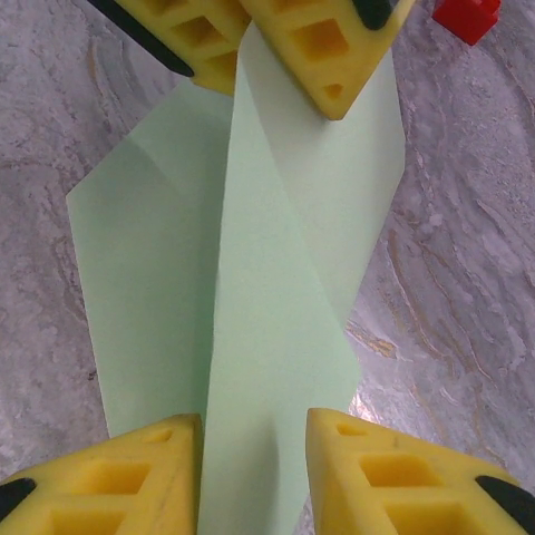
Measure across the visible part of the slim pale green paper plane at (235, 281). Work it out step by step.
Actual span ≈ 8.8 cm
Edge pixels: (75, 248), (350, 305)
Span in the image = √((350 - 75)² + (305 - 248)²) = 281 px
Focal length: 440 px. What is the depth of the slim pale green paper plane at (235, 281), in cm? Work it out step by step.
Distance = focal length × actual span / span in the image = 440 × 8.8 / 281 = 13.8 cm
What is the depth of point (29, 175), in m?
0.130
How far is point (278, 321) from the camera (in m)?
0.097
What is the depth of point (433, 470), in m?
0.067
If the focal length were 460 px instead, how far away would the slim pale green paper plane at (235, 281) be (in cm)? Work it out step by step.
Distance = focal length × actual span / span in the image = 460 × 8.8 / 281 = 14.4 cm
